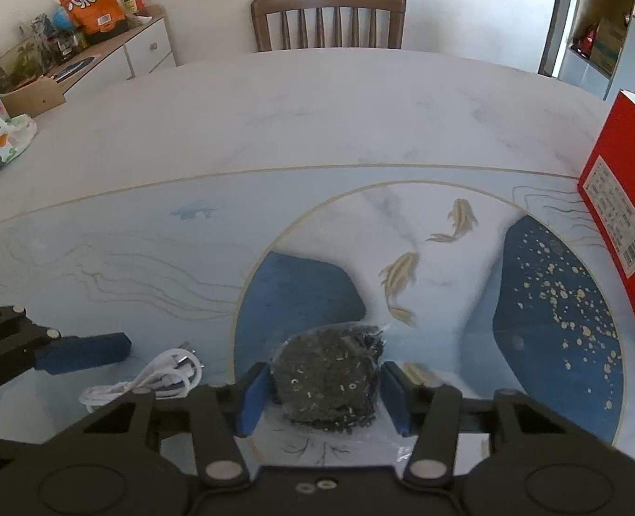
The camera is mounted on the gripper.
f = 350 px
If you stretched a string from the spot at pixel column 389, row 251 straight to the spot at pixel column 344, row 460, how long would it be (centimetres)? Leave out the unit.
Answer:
12.6
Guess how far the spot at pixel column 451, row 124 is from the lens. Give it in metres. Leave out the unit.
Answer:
0.307
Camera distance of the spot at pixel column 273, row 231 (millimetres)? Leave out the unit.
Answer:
228
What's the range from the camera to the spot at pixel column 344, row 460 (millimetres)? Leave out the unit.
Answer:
140
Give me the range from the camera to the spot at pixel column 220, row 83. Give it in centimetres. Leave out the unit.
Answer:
39.3
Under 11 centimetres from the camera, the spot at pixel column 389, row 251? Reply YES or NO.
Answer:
NO.
